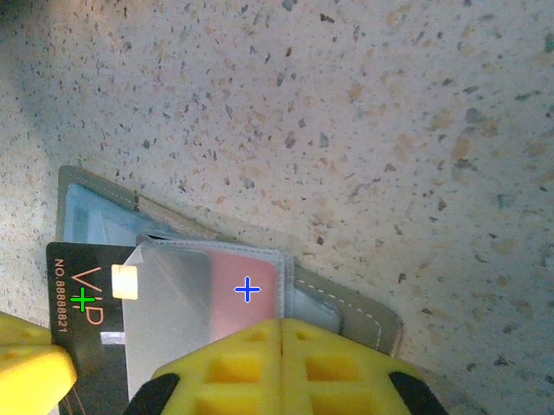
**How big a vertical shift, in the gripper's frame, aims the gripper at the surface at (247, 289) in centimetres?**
Up by 0.9 cm.

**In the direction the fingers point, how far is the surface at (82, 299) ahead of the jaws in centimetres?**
Approx. 1.6 cm.

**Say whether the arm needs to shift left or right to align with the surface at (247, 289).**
Left.

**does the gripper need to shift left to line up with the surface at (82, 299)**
Yes.

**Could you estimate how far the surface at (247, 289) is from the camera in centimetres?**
Approx. 9.7 cm.

